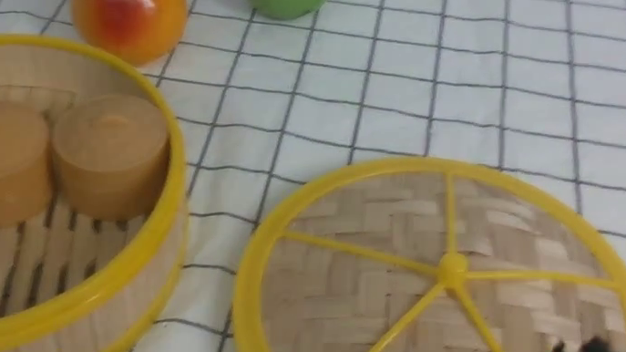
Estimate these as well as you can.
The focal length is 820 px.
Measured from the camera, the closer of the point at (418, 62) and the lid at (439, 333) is the lid at (439, 333).
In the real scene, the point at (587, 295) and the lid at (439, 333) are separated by 3.6 inches, point to point.
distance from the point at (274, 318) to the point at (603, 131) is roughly 11.1 inches
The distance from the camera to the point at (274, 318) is 16.9 inches.
